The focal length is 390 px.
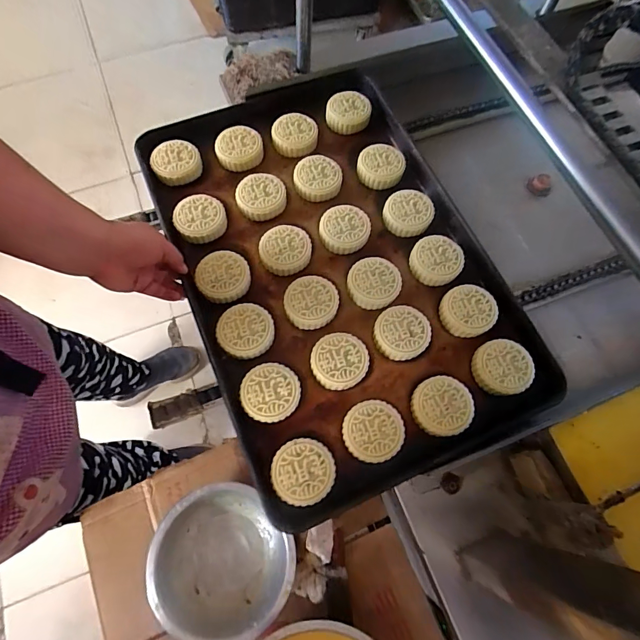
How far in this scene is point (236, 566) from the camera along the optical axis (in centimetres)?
55.0

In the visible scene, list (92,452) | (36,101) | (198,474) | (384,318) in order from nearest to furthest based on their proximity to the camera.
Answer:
(384,318), (198,474), (92,452), (36,101)

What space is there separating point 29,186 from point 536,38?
22.62 inches

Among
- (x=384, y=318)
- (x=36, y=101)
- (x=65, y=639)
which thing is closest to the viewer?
(x=384, y=318)

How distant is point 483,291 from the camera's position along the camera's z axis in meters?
0.529

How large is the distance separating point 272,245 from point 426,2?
191.0 cm

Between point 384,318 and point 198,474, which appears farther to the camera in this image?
point 198,474

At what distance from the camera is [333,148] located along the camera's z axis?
2.140 feet

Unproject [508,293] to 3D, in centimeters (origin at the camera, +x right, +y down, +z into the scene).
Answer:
(25.3, -3.5, 52.5)

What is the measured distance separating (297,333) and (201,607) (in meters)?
0.387

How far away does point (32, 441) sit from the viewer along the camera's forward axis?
1.658 ft

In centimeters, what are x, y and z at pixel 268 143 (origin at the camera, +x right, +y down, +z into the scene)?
(-8.4, -28.8, 63.5)

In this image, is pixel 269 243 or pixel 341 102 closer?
pixel 269 243

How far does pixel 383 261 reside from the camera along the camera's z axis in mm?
537

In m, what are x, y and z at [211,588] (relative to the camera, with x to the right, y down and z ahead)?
(-0.150, 0.370, 0.539)

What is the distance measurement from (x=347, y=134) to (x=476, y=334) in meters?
0.388

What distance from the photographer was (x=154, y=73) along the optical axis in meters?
1.674

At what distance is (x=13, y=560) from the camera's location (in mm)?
1027

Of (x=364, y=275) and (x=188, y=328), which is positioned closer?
(x=364, y=275)

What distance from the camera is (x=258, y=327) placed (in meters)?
0.496

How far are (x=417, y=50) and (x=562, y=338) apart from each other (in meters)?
0.538

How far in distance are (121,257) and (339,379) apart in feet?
0.940

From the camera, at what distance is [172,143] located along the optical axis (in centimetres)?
59.2
